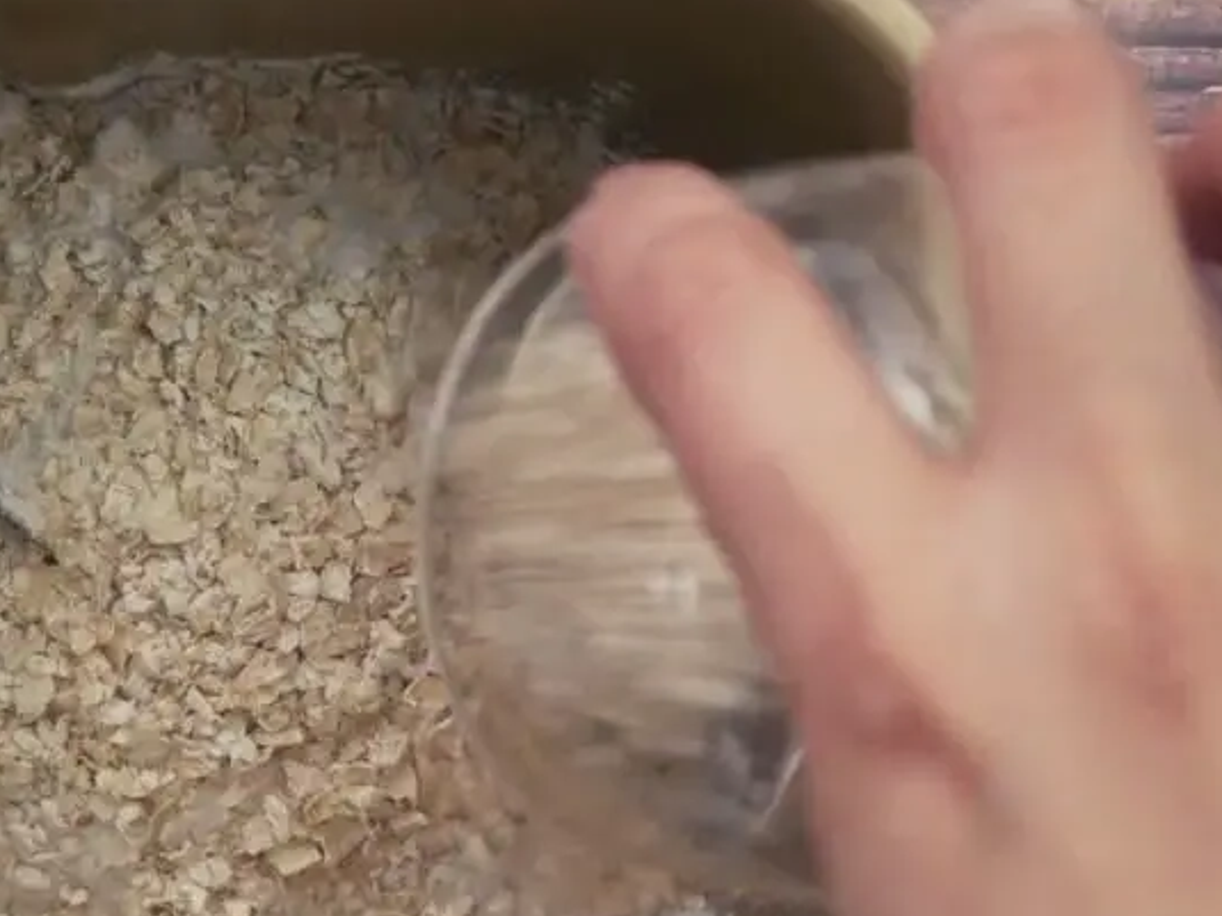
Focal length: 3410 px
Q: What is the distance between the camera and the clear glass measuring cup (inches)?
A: 13.2 inches.
